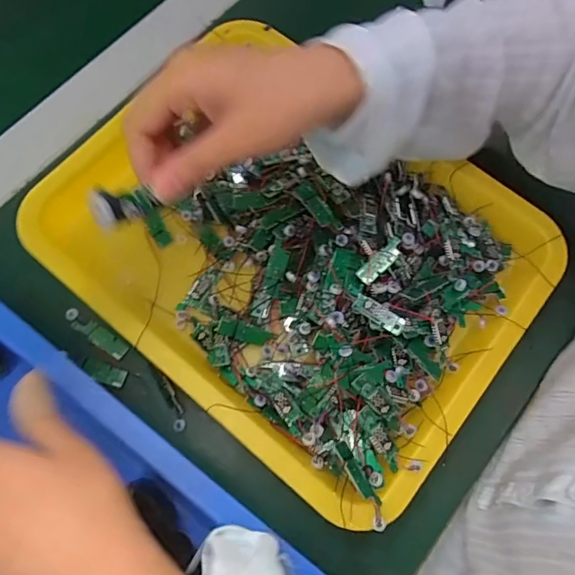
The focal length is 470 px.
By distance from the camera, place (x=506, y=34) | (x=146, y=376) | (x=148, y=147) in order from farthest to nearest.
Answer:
(x=146, y=376) > (x=506, y=34) > (x=148, y=147)

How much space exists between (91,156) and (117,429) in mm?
186

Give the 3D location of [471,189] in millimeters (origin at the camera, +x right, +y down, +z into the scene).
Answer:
(140, -75, 364)

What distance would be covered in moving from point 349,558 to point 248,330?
16.1cm

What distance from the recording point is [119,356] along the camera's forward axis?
336mm

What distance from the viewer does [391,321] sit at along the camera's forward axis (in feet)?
1.02

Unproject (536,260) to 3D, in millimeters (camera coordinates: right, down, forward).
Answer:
(178, -19, 343)

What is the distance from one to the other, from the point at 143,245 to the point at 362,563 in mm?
265

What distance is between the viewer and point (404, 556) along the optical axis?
314 mm

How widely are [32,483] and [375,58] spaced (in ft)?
0.86

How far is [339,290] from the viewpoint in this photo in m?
0.31

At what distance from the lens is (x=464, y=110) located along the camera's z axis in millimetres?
283

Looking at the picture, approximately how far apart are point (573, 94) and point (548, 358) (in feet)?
0.57

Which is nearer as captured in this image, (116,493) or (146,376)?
(116,493)

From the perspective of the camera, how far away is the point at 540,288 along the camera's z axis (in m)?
0.34

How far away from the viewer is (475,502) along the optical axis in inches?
13.01

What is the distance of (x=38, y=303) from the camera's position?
0.38 metres

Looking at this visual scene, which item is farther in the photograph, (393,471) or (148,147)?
(393,471)

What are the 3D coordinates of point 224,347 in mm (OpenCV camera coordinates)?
(-44, 41, 326)

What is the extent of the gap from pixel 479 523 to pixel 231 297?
8.84 inches

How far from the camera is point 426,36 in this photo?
236 mm

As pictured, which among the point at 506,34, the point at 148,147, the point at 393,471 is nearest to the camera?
the point at 148,147
